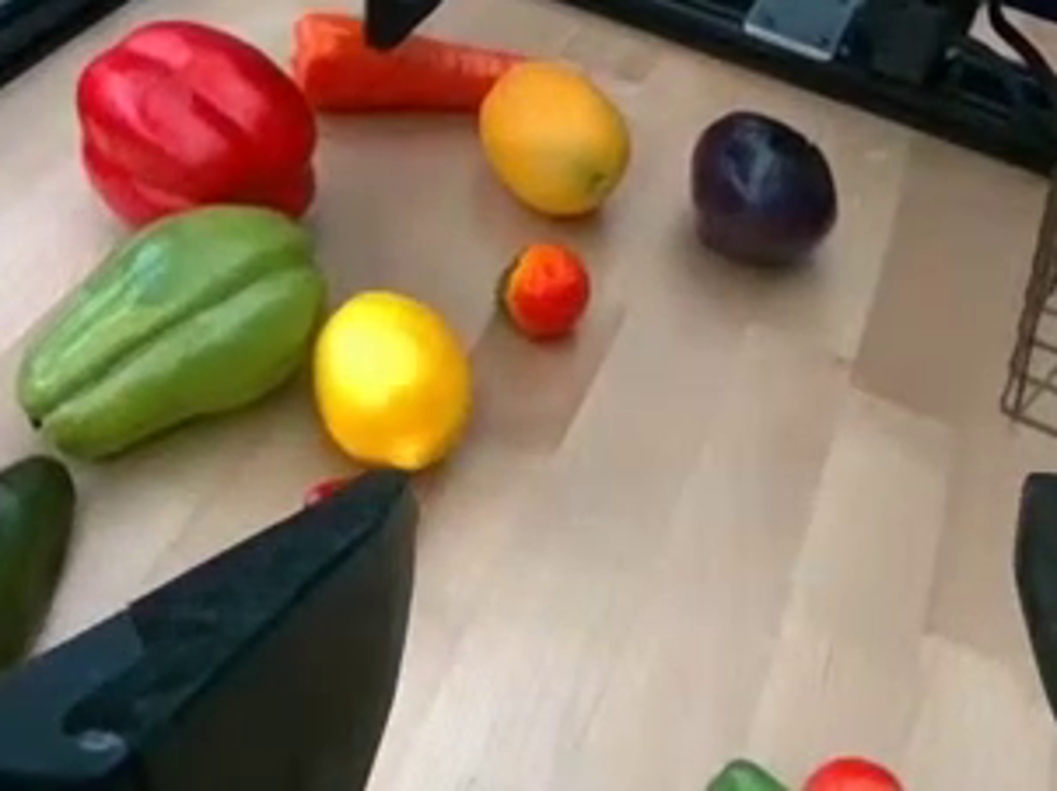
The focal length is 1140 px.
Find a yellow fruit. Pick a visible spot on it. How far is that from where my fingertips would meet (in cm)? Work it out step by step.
Where the fingertips would meet: pixel (728, 525), depth ~ 11.0 cm
Yellow fruit: pixel (554, 127), depth ~ 47.1 cm
Ahead = object depth - fingertip depth = 47.1 - 11.0 = 36.1 cm
Right of the fingertips ~ -3.9 cm
Down from the fingertips ~ -10.2 cm
Straight-line distance = sqrt(ahead**2 + right**2 + down**2) = sqrt(36.1**2 + (-3.9)**2 + (-10.2)**2) = 37.7 cm
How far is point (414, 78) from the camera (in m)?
0.522
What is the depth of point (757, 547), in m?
0.400
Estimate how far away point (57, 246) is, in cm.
43.6
